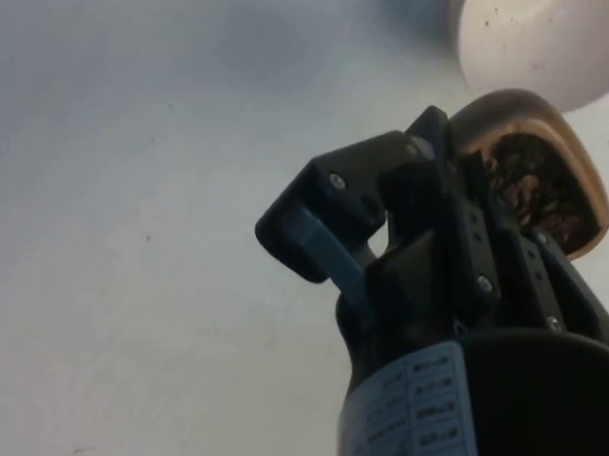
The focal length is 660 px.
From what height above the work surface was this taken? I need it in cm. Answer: About 32.8 cm.
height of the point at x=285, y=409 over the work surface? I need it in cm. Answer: About 0.0 cm.
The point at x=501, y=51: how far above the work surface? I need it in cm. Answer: About 1.7 cm.
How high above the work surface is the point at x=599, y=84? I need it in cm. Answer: About 5.0 cm.
